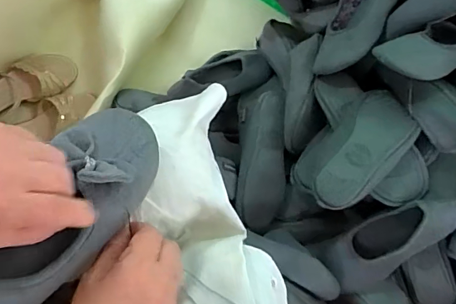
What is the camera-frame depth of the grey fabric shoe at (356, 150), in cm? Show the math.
Opposite edges: (402, 105), (312, 195)
Real span across the view ≈ 20.0 cm
Apparent span = √((402 - 312)² + (195 - 105)²) = 127 px
Focal length ≈ 430 px
Depth = focal length × real span / apparent span = 430 × 20.0 / 127 = 67.7 cm
